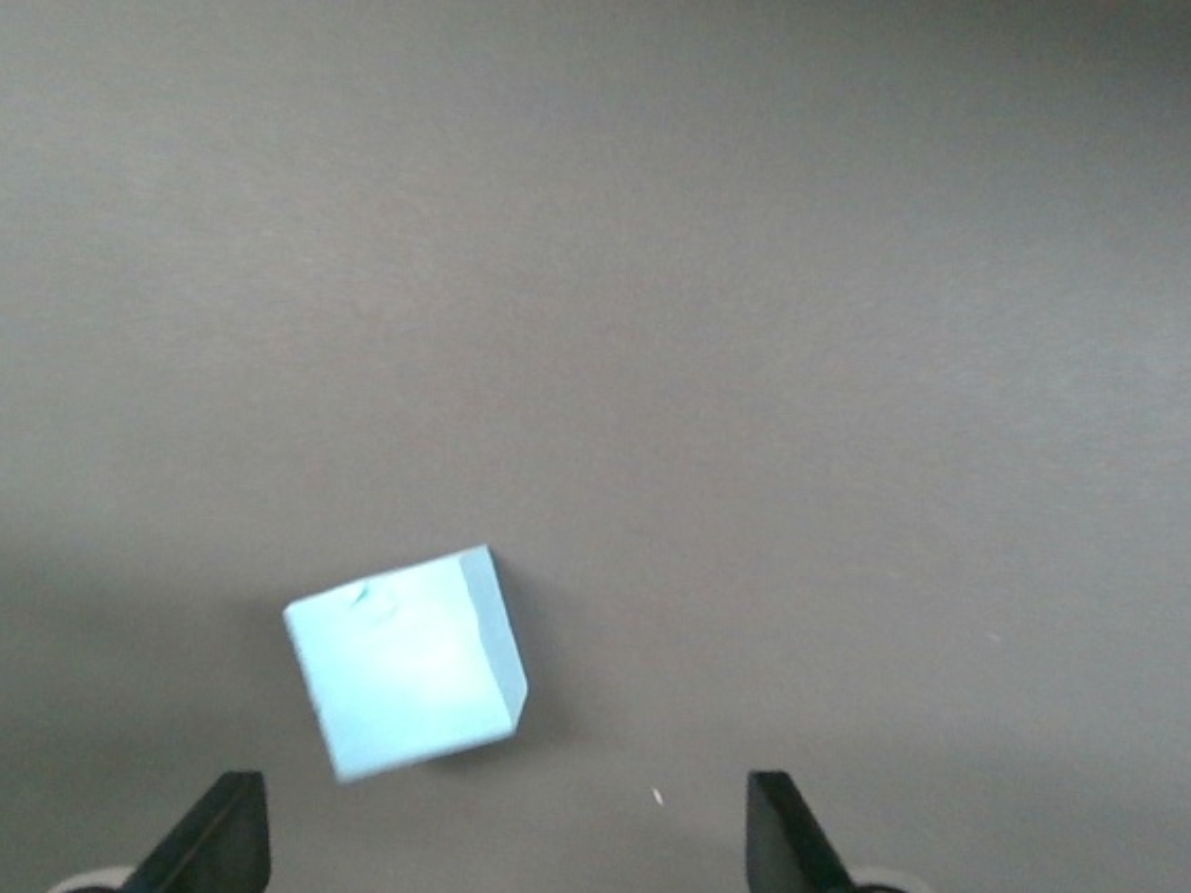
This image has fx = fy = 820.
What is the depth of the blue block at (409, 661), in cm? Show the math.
Real size ≈ 5.5 cm
Edges: (384, 574), (436, 755)
Size in pixels = √((436 − 384)² + (755 − 574)²) = 188 px
Distance from the camera = focal length × real size / size in pixels = 820 × 5.5 / 188 = 24.0 cm
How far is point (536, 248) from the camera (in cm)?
31.3
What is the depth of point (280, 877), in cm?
32.7
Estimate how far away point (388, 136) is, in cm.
31.3
